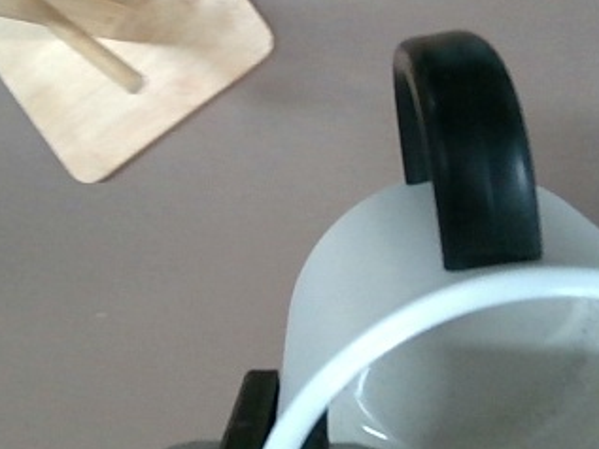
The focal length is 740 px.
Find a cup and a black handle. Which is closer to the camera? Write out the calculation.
Cup: at (547, 370), depth: about 18.6 cm
Black handle: at (463, 140), depth: about 10.9 cm
Depths: 10.9 < 18.6
Closer to the camera: black handle
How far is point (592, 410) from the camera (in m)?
0.177
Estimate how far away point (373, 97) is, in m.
0.469
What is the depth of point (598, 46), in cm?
45.6
